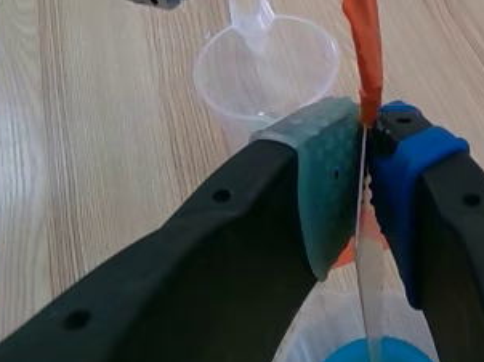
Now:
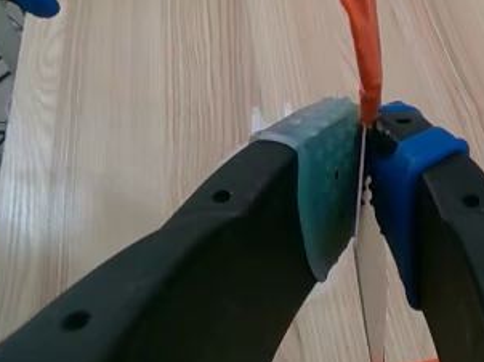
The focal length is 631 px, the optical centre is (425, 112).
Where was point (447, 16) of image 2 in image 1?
out of view
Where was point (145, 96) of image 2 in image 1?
[122, 18]
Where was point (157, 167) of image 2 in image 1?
[144, 78]
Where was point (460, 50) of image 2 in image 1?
out of view
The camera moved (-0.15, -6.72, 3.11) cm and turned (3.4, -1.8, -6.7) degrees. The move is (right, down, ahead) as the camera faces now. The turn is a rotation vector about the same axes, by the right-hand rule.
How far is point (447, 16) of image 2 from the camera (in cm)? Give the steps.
Match in image 1: out of view, so can't triangulate
Depth by eye ~ 63.1 cm
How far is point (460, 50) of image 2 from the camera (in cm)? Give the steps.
Match in image 1: out of view, so can't triangulate
Depth by eye ~ 60.1 cm
